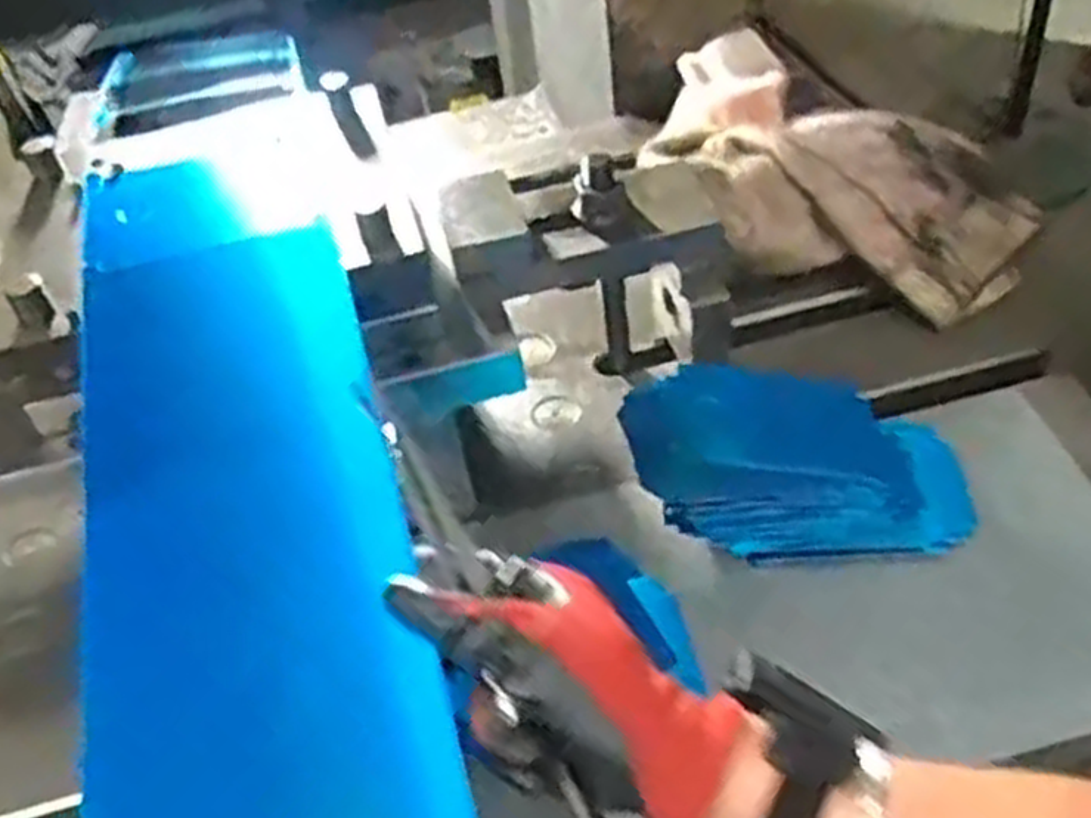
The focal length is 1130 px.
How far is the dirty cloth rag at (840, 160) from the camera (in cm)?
91.9
